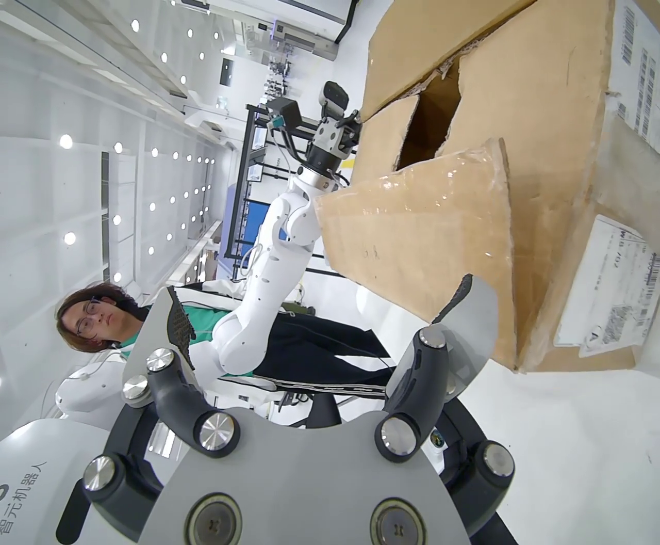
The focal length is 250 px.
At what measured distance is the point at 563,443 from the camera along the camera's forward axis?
0.20m

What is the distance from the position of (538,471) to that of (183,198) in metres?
7.05

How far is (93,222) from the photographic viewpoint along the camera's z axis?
4053mm

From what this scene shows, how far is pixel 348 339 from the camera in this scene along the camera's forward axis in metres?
1.12

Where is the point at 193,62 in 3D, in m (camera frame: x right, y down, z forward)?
(-2.581, -4.308, 4.981)

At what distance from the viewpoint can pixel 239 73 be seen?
494.9 centimetres

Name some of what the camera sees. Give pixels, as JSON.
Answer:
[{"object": "box", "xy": [541, 128]}]

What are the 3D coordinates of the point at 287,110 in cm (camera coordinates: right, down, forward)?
(-4.1, -22.7, 35.3)

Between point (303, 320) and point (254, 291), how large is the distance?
66.3 centimetres

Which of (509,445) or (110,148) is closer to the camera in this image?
(509,445)

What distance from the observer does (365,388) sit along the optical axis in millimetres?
1050

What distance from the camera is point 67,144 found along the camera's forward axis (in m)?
3.35

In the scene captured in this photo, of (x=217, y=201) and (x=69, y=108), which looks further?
(x=217, y=201)

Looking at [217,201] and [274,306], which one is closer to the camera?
[274,306]

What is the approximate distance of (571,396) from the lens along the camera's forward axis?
0.20 m

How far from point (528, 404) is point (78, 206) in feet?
17.62

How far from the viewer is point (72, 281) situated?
381.4 cm

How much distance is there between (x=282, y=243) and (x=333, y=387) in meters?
0.76
